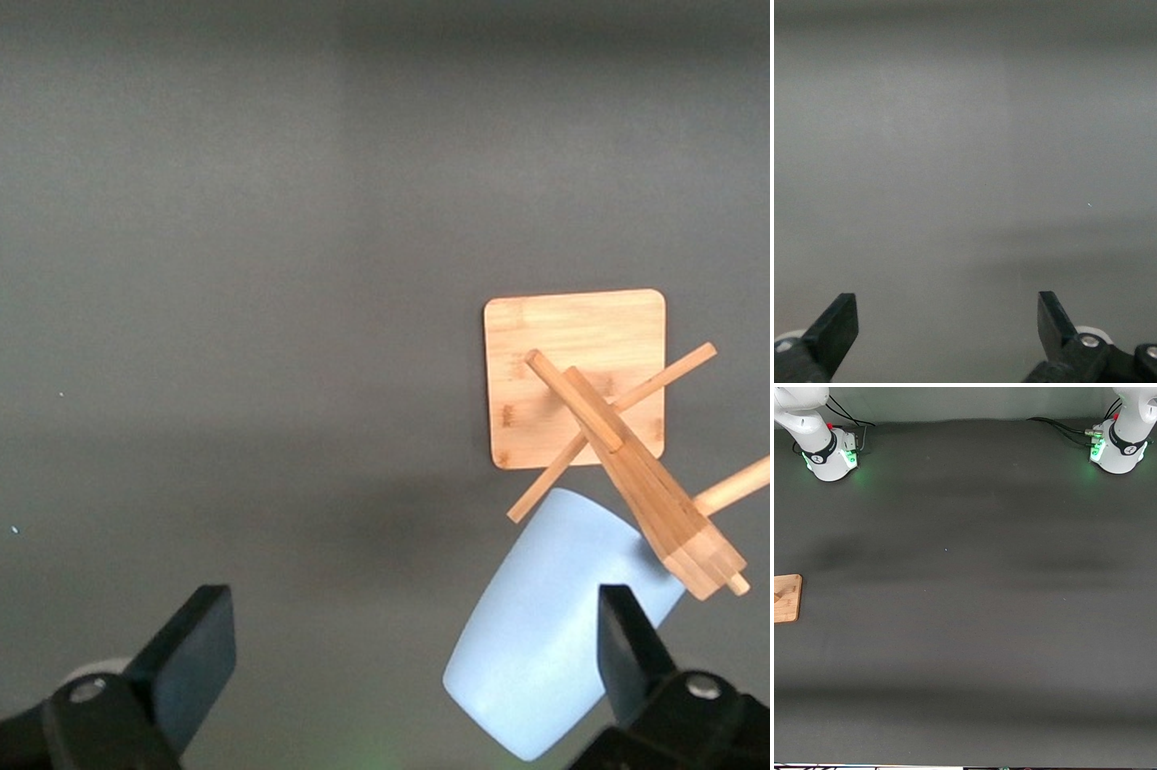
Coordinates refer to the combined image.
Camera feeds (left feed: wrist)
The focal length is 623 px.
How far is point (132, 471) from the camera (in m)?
0.611
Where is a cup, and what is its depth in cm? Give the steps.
Location: (556, 644)
Endpoints: (476, 723), (630, 526)
Apparent size = sqrt((630 - 476)^2 + (723 - 526)^2) = 250 px
Real size ≈ 10.9 cm
Depth = focal length * real size / apparent size = 623 * 10.9 / 250 = 27.2 cm
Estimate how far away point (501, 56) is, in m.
0.521
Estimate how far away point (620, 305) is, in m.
0.553
